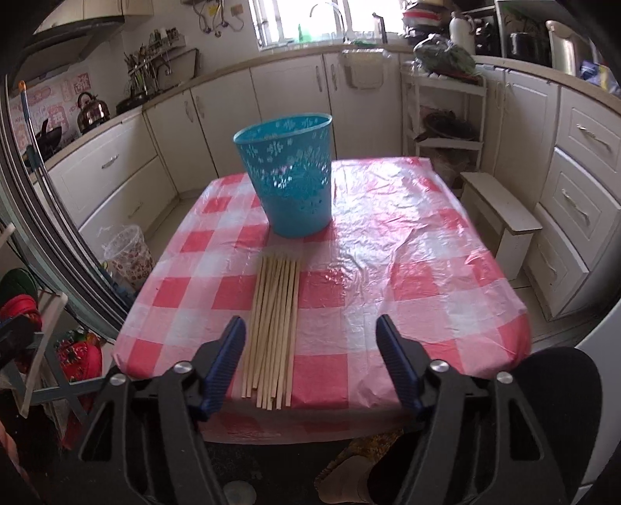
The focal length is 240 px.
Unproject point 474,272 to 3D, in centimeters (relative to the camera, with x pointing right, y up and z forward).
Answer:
(17.9, -1.3, 21.4)

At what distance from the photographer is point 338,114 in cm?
103.4

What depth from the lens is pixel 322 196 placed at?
287 mm

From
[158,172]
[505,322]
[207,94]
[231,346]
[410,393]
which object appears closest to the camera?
[410,393]

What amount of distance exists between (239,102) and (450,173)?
1106mm

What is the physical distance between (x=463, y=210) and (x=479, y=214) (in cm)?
72.7

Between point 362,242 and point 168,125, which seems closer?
point 362,242

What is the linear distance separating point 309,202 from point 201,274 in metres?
0.18

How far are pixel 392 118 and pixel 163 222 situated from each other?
4.665 ft

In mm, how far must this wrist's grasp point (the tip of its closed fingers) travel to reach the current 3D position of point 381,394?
102

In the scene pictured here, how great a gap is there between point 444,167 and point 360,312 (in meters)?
1.02

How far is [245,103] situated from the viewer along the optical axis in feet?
3.31

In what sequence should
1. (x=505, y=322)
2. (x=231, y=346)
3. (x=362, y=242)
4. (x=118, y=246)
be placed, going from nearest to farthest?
(x=231, y=346) → (x=505, y=322) → (x=362, y=242) → (x=118, y=246)

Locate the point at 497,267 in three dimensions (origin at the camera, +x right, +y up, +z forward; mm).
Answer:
(210, -8, 207)

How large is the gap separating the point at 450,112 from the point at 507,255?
64.1 cm

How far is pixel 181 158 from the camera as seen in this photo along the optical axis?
49.27 inches

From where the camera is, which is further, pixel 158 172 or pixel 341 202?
pixel 158 172

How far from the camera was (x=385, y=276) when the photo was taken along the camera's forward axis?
9.86 inches

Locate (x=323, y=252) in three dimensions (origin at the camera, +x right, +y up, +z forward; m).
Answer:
(0.016, 0.009, 0.296)

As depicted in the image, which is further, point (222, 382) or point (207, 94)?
point (207, 94)

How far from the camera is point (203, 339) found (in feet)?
0.78

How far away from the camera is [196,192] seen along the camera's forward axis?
1.46 m

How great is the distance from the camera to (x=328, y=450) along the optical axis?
1.434 ft

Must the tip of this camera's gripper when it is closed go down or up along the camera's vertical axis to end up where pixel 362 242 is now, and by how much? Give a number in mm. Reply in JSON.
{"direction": "up", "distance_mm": 58}

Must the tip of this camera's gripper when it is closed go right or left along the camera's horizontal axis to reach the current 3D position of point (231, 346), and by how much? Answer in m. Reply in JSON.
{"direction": "left", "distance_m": 0.035}

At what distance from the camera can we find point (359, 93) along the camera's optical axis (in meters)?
0.93

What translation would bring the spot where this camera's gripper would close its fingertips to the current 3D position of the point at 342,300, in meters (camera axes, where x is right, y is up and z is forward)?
(0.032, -0.005, 0.115)
